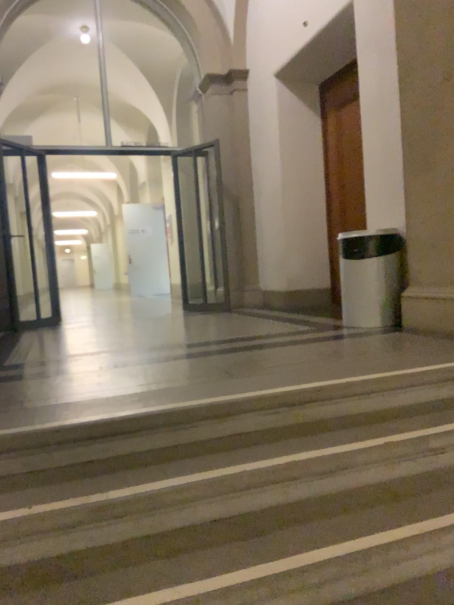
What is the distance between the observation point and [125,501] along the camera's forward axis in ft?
5.07

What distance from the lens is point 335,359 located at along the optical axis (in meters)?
2.58

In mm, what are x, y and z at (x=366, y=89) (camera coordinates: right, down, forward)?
(1137, -1668, 4102)

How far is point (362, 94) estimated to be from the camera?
4.14 m

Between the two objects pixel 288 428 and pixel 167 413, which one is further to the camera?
pixel 288 428

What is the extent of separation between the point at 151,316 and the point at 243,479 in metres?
3.36

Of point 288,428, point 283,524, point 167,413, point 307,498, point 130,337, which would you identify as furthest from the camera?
point 130,337

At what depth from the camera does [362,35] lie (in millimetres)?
4152

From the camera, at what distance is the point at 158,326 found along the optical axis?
4.34 m

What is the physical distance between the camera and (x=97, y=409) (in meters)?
1.93

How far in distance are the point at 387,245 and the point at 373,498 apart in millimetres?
2332

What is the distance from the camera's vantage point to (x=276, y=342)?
320 centimetres

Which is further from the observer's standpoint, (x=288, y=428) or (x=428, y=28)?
(x=428, y=28)

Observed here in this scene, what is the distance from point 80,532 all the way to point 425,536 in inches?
40.8

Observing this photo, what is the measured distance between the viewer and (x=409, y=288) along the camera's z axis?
334 centimetres

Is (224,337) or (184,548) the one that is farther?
(224,337)

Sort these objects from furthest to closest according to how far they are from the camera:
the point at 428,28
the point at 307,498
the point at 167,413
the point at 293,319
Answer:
the point at 293,319
the point at 428,28
the point at 167,413
the point at 307,498

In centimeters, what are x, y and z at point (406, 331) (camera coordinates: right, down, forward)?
(118, 23, 330)

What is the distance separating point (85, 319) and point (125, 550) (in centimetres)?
369

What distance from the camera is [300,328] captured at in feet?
12.2

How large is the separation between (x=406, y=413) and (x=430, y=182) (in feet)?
5.16

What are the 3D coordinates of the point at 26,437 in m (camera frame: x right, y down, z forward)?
(-0.69, 0.49, 1.75)

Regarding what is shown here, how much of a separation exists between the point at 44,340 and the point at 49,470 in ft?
7.96
